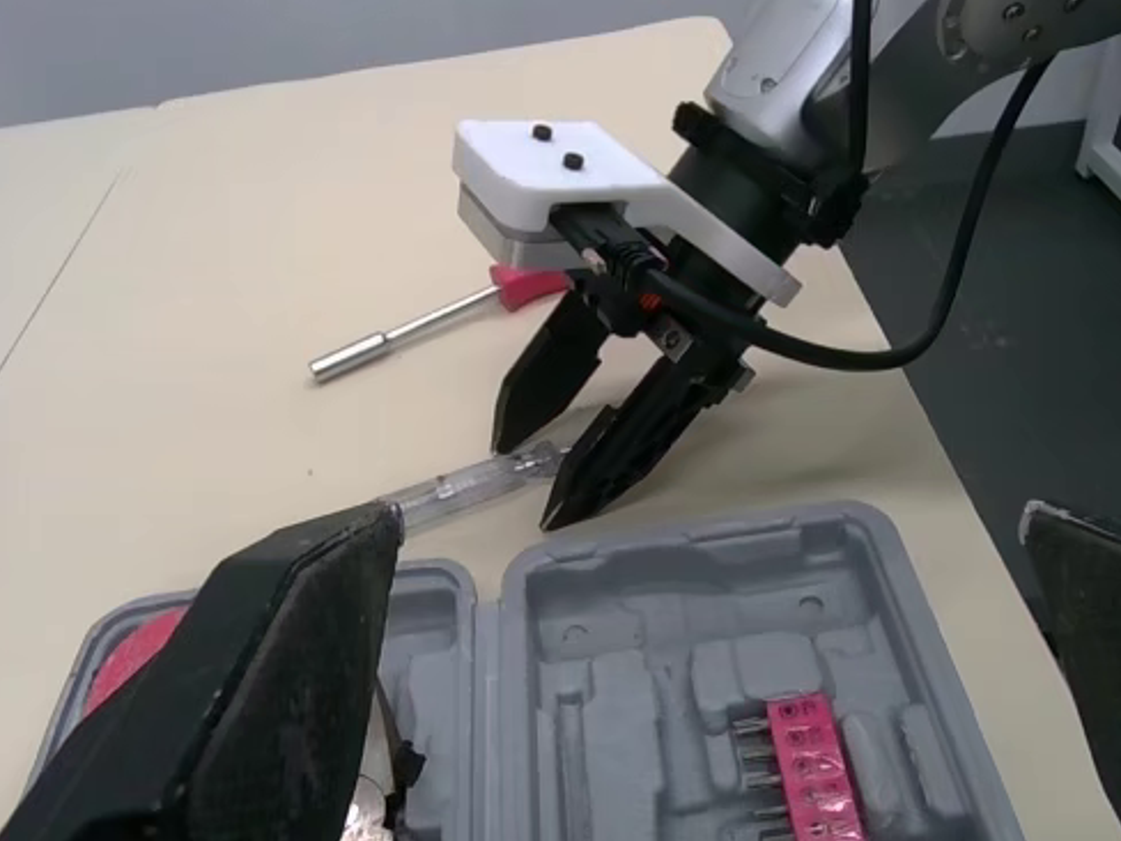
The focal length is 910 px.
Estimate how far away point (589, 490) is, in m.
0.296
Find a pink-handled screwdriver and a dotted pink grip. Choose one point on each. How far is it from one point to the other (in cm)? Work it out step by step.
Pink-handled screwdriver: at (513, 290), depth ≈ 39.0 cm
Dotted pink grip: at (805, 734), depth ≈ 22.7 cm
Gap in the image plane ≈ 16.9 cm
Depth gap = 39.0 - 22.7 = 16.3 cm
Distance = √(gap in the image plane² + depth gap²) = √(16.9² + 16.3²) = 23.5 cm
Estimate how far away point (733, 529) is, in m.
0.271
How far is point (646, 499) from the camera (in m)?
0.309
